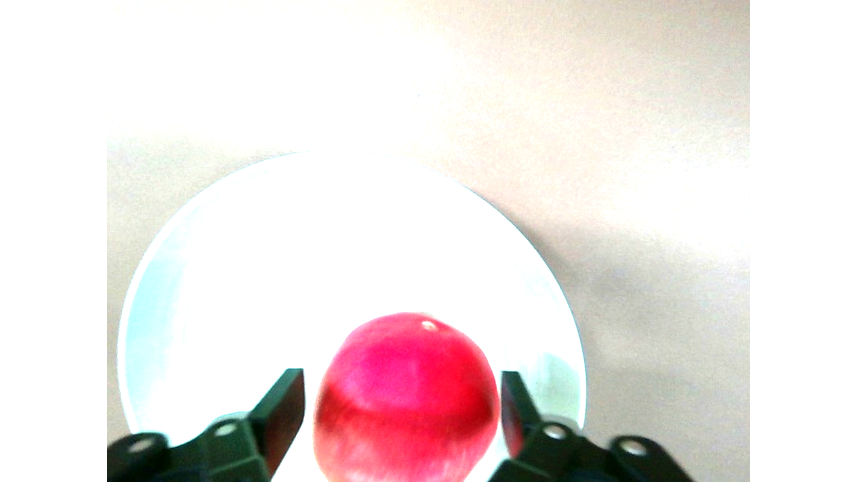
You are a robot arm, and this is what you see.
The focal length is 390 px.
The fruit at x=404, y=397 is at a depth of 13.0 cm.
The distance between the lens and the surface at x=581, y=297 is 20.0 cm.
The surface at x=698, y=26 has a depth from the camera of 17.8 cm.
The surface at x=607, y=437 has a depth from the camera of 21.2 cm.
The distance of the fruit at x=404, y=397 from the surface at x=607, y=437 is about 14.5 cm.
